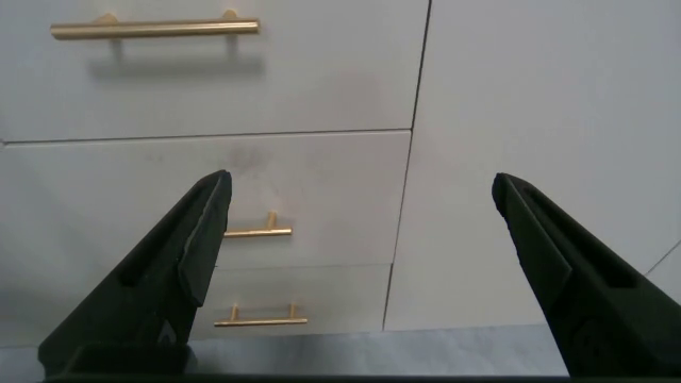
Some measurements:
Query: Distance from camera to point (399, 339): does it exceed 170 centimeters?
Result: No.
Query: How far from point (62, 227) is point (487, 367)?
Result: 77.7 centimeters.
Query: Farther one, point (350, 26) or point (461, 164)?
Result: Point (461, 164).
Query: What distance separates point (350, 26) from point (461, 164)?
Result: 20.7 centimeters.
